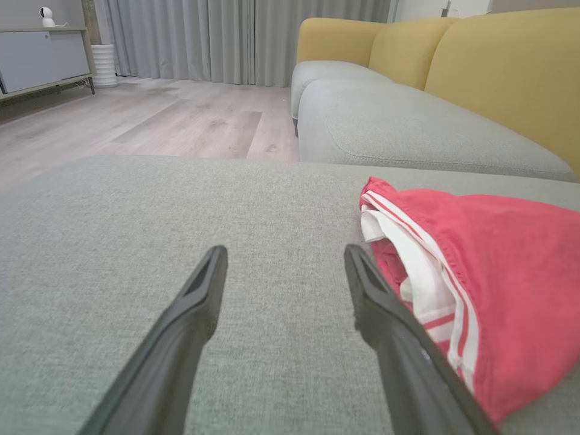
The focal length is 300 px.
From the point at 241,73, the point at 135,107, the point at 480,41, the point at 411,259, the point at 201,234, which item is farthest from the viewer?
the point at 241,73

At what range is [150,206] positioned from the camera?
28.0cm

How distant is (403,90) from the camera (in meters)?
1.154

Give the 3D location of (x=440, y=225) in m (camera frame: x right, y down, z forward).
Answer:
(0.106, 0.006, 0.211)

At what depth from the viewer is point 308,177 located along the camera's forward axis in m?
0.363

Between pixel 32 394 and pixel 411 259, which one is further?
pixel 411 259

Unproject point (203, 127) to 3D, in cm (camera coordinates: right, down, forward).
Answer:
(-53.5, -55.6, 183.8)

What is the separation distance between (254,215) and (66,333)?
162mm

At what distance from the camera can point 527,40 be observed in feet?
2.885

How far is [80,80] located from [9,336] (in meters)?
2.836

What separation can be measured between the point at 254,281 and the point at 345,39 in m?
2.758

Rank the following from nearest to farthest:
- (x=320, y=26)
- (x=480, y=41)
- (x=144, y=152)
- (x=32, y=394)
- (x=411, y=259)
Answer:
(x=32, y=394)
(x=411, y=259)
(x=480, y=41)
(x=144, y=152)
(x=320, y=26)

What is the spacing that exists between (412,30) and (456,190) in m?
1.788

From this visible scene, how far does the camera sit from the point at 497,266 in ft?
0.608

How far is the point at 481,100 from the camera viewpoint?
1.059 metres

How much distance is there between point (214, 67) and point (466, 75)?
9.508 ft

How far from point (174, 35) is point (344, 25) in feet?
6.177

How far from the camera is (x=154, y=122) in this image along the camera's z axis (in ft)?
6.151

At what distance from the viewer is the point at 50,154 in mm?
1313

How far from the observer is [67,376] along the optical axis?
5.60 inches

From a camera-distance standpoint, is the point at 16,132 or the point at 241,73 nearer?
the point at 16,132

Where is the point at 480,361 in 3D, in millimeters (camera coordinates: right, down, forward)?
(92, 70, 139)

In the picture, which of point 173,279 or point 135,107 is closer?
point 173,279
